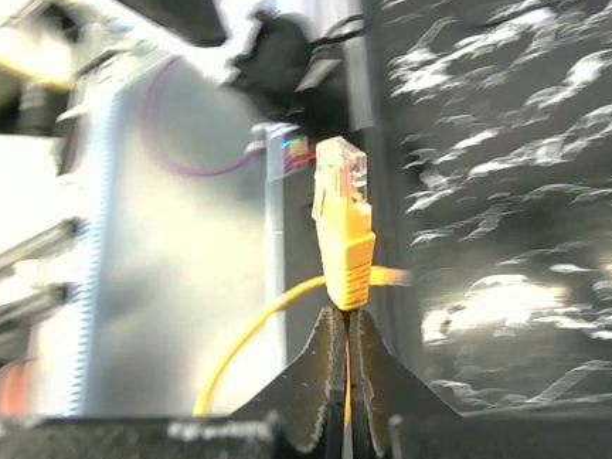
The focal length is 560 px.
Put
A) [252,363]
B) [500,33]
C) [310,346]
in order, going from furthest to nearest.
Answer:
[252,363] > [500,33] > [310,346]

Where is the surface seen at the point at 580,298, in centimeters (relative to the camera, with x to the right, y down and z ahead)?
(20.9, 5.2, 40.5)

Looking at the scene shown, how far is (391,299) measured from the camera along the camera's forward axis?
508mm

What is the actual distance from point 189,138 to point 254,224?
212 mm

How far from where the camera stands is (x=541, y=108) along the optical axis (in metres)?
0.48

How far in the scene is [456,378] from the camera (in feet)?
1.46

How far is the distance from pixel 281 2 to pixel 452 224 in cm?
44.1

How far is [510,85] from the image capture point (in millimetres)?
505

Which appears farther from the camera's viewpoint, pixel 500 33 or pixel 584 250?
pixel 500 33

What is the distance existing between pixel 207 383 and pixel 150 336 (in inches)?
4.92

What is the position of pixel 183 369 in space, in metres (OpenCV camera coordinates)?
(-0.139, 0.160, 0.642)

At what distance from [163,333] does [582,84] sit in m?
0.53

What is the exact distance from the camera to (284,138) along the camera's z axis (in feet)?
2.19

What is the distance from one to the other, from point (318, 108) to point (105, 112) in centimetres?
52.4

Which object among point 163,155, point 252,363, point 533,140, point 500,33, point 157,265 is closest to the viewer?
point 533,140

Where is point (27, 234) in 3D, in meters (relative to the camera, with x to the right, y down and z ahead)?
(-0.457, 0.009, 0.952)

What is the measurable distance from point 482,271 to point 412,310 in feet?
0.24

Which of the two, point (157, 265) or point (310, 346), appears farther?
point (157, 265)

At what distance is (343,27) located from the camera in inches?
26.40

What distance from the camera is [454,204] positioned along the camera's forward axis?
50.0cm

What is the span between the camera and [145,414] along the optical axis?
2.154ft

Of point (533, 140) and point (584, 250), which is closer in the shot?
point (584, 250)

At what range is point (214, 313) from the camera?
0.64 meters
